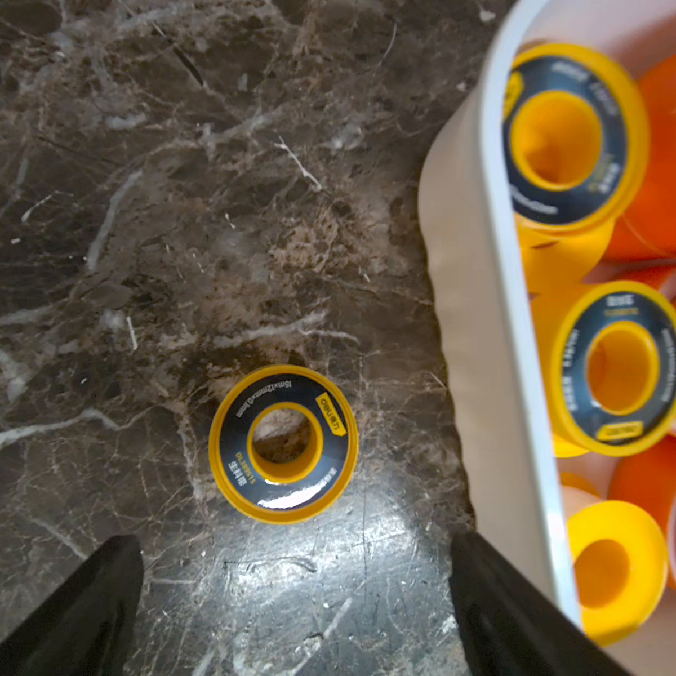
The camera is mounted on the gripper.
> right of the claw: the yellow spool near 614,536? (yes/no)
Yes.
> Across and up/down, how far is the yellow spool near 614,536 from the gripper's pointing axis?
12.6 cm right, then 4.4 cm down.
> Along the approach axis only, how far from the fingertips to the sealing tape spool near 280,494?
4.0 cm.
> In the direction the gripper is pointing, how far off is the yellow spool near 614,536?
3.7 cm.
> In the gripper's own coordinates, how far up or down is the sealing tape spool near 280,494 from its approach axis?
2.6 cm down.
